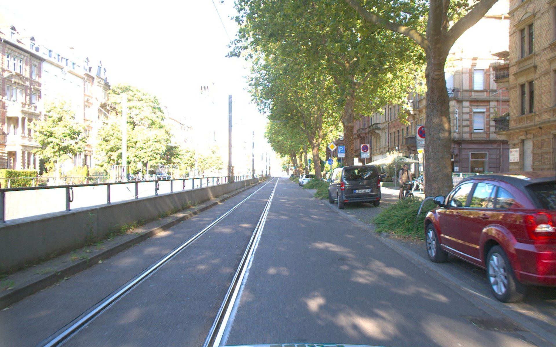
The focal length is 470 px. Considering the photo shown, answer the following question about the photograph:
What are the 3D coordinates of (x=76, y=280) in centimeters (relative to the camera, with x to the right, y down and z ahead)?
(-315, 159, 713)

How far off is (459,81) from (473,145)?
6228 millimetres

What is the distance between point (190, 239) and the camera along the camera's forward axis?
40.3 ft

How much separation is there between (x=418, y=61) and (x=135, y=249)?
31.9ft

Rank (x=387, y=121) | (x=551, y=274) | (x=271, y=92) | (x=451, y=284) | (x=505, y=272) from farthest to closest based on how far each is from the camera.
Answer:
1. (x=387, y=121)
2. (x=271, y=92)
3. (x=451, y=284)
4. (x=505, y=272)
5. (x=551, y=274)

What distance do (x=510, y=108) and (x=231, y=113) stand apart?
1999cm

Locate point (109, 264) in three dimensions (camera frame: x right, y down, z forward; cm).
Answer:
(-307, 158, 827)

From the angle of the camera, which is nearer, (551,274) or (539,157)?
(551,274)

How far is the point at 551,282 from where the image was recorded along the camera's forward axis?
5.15m

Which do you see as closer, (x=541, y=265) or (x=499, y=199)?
(x=541, y=265)

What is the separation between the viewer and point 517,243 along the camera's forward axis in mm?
5612

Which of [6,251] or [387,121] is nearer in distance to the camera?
[6,251]

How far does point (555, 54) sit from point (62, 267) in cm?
2844

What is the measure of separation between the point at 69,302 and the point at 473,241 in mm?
5723

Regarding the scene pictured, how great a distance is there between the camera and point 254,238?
1241 cm

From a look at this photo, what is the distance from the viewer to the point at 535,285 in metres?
5.33

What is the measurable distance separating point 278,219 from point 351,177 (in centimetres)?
512

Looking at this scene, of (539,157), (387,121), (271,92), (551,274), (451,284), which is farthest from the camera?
(387,121)

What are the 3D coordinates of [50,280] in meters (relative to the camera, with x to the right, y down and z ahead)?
(-3.51, 1.58, 7.09)

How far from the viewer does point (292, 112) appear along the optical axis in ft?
162

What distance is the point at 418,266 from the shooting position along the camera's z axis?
8736mm

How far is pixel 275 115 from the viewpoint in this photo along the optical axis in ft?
154

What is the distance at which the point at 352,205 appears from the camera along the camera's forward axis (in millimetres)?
21256
